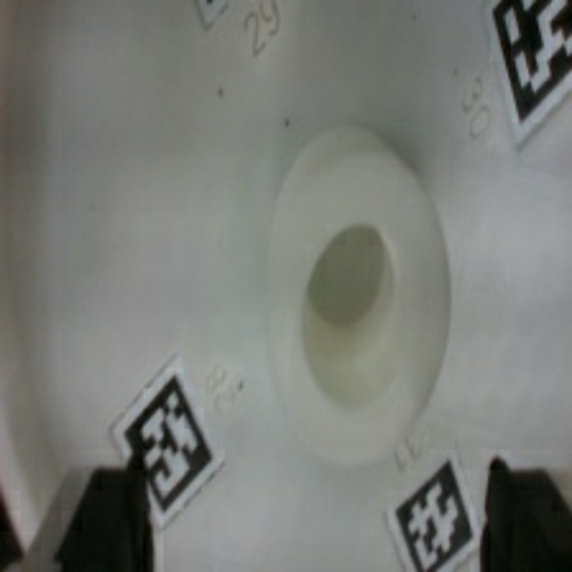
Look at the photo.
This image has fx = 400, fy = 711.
[request] How far does the camera sit from the spot at (443,157), in cm? Round it. Don't use digits.
[reply] eleven centimetres
[request] The spot at (323,75) is how far from the spot at (443,157), in cm? Round it. Don't use digits.
[reply] three centimetres
[request] I need the actual distance from the spot at (213,292) to the spot at (522,146), not the on-screen one. Measure in cm. Round it. Don't use digits.
[reply] nine centimetres
